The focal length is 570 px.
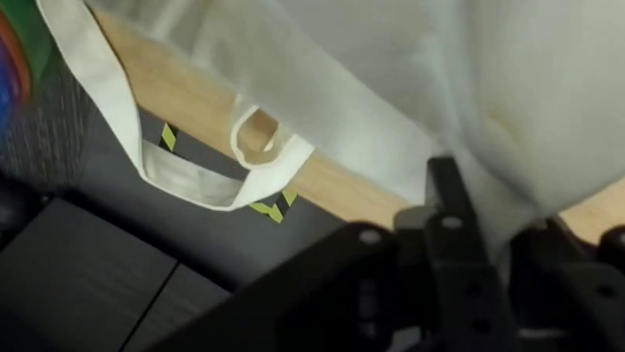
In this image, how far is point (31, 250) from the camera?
2180 mm

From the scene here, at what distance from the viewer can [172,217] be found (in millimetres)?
2299

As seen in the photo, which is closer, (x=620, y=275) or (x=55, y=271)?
(x=620, y=275)

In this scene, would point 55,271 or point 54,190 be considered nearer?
point 55,271

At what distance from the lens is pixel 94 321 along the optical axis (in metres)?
2.094

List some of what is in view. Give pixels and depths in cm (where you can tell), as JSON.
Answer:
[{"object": "loose strap", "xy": [106, 82], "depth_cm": 35.2}, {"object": "cloth", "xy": [344, 12]}]

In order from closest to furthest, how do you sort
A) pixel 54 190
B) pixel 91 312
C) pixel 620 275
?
pixel 620 275, pixel 91 312, pixel 54 190

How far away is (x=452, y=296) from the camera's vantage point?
0.307ft

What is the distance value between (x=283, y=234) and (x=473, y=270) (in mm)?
2041

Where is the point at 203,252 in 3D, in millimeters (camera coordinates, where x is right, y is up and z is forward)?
(-437, -308, 2380)

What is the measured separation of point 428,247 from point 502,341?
0.036 meters

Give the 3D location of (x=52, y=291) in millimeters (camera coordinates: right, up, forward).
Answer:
(-908, -400, 2110)

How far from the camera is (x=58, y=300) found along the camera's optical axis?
2099mm

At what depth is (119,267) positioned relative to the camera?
2.259 metres

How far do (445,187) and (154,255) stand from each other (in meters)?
2.313

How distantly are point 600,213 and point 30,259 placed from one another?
2.212 m

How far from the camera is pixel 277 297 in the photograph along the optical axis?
10.2cm

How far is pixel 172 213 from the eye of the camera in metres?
2.284
